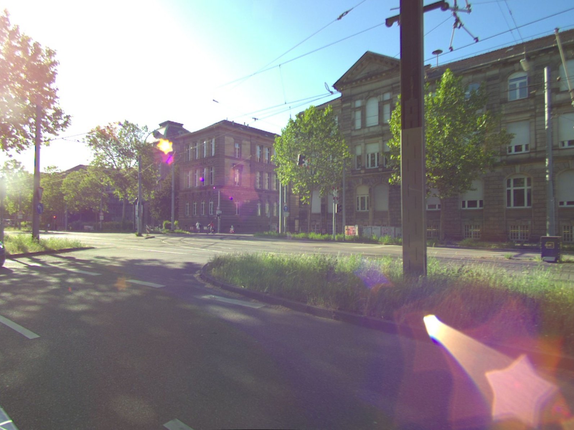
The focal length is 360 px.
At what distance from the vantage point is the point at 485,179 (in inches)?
1302

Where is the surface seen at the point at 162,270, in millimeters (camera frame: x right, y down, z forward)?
(-3707, 1613, 10390)

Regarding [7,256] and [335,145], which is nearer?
[7,256]

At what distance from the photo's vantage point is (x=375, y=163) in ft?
154

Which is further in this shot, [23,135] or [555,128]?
[555,128]

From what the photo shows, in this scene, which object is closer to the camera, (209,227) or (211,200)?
(209,227)

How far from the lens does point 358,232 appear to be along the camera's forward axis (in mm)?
32876

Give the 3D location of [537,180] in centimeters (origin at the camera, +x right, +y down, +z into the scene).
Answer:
(2028, -275, 3075)

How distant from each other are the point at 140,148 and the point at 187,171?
1045 centimetres

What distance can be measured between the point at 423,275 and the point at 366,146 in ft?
115

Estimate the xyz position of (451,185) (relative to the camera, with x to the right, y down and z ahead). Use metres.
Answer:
(12.65, -2.24, 28.72)

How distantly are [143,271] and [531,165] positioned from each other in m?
32.3

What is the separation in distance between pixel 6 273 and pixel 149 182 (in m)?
45.0

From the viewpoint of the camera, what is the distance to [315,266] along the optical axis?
818 centimetres

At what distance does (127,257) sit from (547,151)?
27.1 m

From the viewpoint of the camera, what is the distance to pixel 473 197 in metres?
34.0

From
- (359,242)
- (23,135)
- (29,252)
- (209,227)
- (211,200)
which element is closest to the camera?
(29,252)

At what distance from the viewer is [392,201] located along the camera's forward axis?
3735 centimetres

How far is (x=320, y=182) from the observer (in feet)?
116

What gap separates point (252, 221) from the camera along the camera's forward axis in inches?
2385

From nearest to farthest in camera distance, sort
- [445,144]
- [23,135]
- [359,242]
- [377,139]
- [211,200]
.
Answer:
[23,135]
[445,144]
[359,242]
[377,139]
[211,200]

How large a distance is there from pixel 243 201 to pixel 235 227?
14.8 feet

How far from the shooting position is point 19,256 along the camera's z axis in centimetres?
1419
